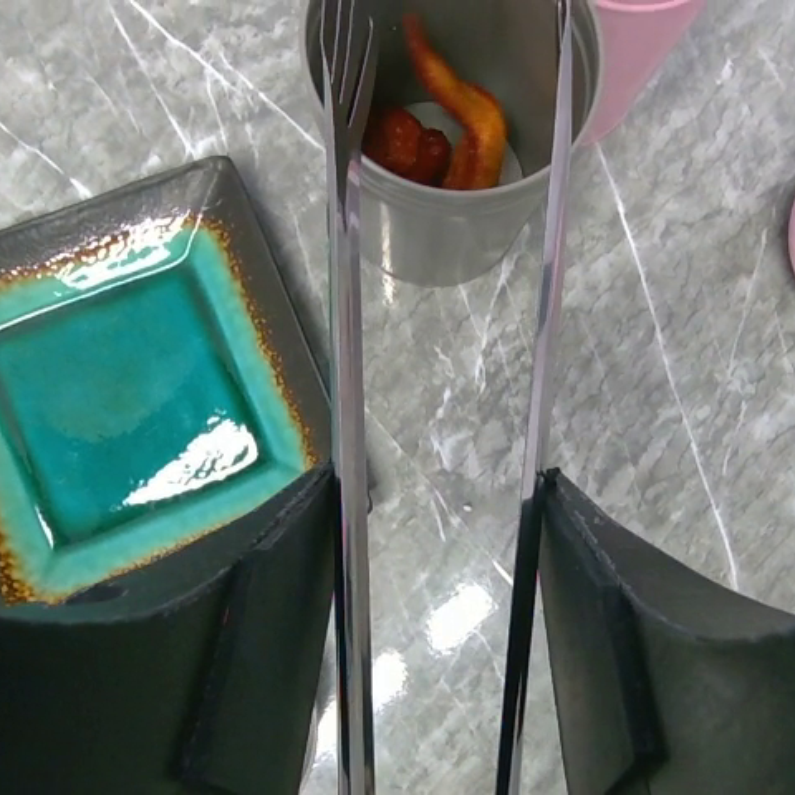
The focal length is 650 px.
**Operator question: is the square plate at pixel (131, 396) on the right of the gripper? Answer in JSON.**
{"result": false}

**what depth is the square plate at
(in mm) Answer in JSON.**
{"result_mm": 346}

